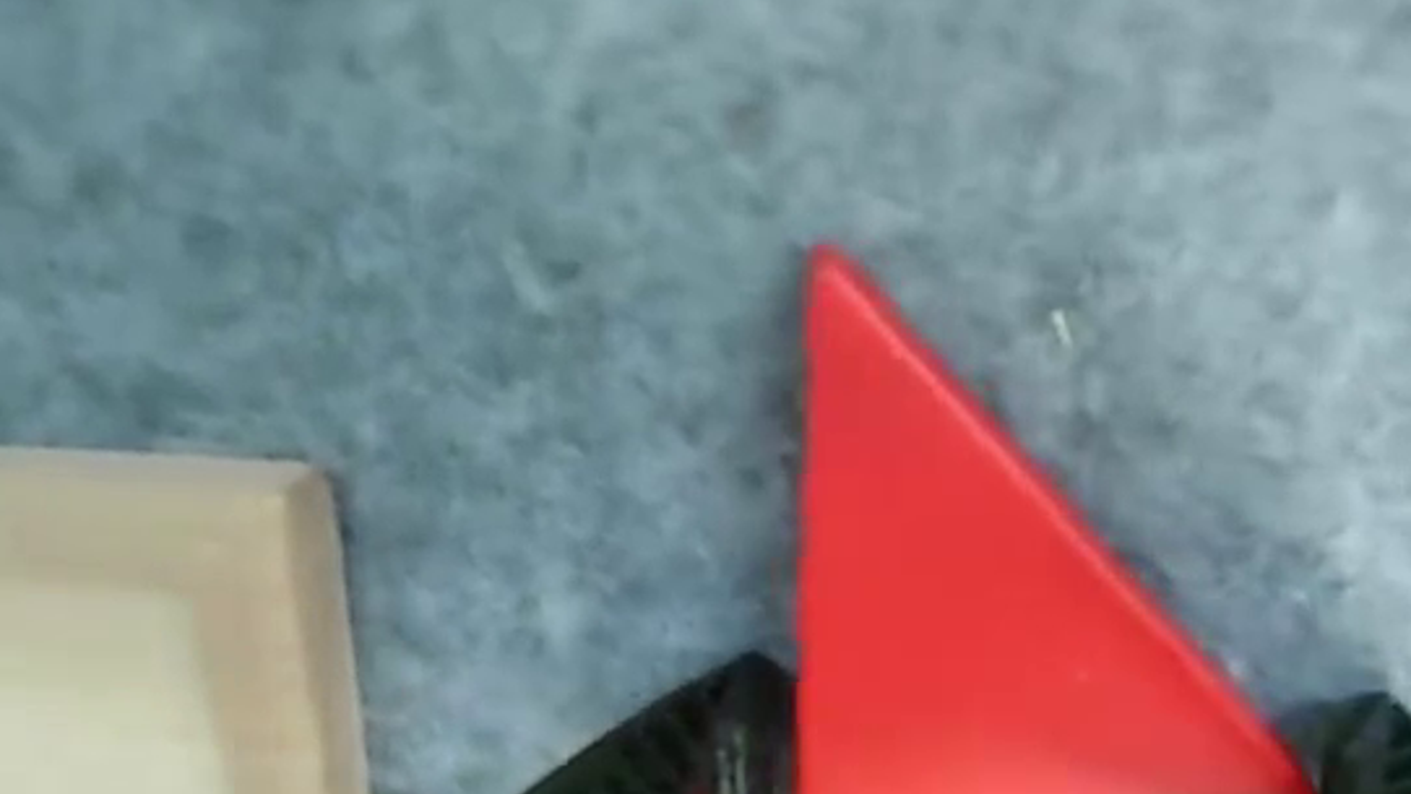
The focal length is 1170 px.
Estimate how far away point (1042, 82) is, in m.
0.097
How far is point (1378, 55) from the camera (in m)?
0.095
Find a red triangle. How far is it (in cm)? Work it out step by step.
Position in the image: (1034, 771)
Edges: (803, 674), (1227, 685)
Span in pixels = sqrt((1227 - 803)**2 + (685 - 674)**2) = 424 px
Actual span ~ 3.9 cm
Distance = focal length * actual span / span in pixels = 1170 * 3.9 / 424 = 10.8 cm
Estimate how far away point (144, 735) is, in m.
0.119
